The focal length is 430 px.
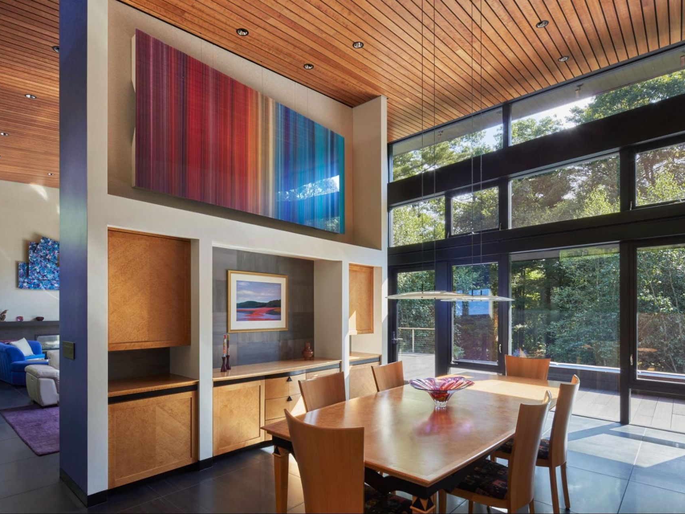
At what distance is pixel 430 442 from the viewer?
96.3 inches

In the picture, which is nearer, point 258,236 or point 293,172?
point 258,236

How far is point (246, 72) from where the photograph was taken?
513cm

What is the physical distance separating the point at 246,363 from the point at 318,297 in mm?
1302

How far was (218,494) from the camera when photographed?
11.1ft

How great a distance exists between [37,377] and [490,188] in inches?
277

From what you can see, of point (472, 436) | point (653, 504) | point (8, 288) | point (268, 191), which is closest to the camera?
point (472, 436)

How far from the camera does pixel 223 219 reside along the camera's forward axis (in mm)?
4275

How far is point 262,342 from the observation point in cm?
510

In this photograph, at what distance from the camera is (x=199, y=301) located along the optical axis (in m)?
3.98

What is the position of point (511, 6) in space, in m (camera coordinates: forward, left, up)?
(4.18, -1.63, 2.43)

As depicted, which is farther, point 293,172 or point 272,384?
point 293,172

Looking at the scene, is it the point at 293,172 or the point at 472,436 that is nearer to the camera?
the point at 472,436

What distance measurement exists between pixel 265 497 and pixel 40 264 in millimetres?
8936

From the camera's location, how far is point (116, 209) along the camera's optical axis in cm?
347

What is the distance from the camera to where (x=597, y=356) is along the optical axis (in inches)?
199

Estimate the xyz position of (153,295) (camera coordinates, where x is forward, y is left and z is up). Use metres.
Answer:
(3.83, 1.65, -0.34)

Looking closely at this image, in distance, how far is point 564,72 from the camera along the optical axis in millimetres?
5388

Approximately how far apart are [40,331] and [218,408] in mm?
7789

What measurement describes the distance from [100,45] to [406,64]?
3.27 metres

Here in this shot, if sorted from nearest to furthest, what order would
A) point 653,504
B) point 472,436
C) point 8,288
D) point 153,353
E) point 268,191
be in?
point 472,436, point 653,504, point 153,353, point 268,191, point 8,288

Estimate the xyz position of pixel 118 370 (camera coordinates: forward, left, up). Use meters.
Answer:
(3.91, 1.99, -1.01)

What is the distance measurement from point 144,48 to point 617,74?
5280mm
